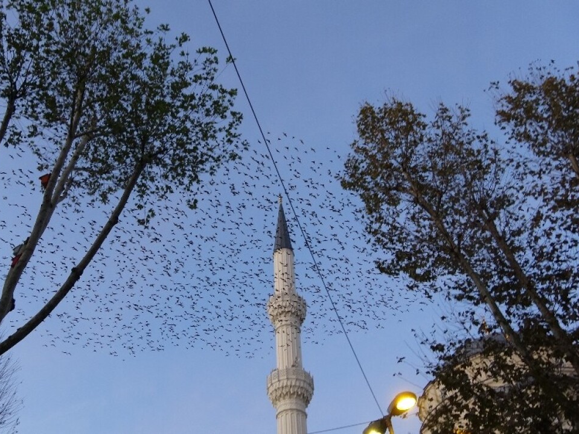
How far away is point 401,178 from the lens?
1216 cm

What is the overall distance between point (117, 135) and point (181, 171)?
1128 mm

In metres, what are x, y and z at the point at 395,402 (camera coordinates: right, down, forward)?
(1.14, 2.01, 7.29)

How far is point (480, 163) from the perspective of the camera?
1177 centimetres

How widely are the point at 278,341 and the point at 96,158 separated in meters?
26.0

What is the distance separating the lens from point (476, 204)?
1158 cm

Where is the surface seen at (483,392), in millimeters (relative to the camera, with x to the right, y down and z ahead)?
(2762, 2494, 9663)

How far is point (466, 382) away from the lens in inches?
381

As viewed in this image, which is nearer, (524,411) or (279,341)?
(524,411)

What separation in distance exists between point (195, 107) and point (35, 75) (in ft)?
8.05

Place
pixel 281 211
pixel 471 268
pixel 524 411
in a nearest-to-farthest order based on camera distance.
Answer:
pixel 524 411 < pixel 471 268 < pixel 281 211

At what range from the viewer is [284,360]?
1342 inches

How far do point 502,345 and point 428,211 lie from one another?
103 inches

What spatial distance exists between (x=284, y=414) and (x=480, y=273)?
23730 millimetres

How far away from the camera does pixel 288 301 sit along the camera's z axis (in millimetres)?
35767

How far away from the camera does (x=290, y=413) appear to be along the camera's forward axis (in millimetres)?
32830

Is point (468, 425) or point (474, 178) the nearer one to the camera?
point (468, 425)

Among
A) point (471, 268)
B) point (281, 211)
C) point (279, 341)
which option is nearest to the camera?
point (471, 268)

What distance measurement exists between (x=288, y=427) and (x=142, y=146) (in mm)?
25106

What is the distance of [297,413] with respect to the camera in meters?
32.9

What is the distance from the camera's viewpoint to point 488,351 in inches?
389

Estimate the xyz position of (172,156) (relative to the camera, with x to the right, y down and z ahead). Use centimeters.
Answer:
(-182, -96, 1036)

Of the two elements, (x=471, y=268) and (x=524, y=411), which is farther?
(x=471, y=268)
